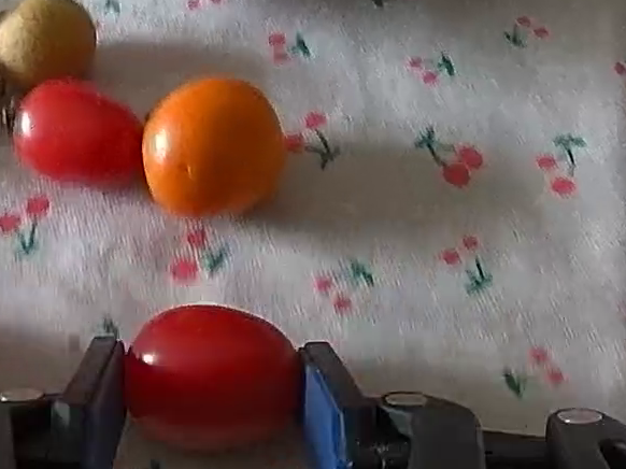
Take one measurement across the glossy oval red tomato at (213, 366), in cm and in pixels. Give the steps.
Actual span ~ 2.6 cm
Endpoints: (213, 306), (213, 451)
Span in the image = 451 - 306 = 145 px
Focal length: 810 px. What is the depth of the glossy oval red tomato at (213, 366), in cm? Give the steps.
Depth = focal length * actual span / span in the image = 810 * 2.6 / 145 = 14.5 cm
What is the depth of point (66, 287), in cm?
19.4
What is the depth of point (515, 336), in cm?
17.1
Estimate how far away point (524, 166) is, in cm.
19.3
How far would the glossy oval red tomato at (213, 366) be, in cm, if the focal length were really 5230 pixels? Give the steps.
Depth = focal length * actual span / span in the image = 5230 * 2.6 / 145 = 93.8 cm
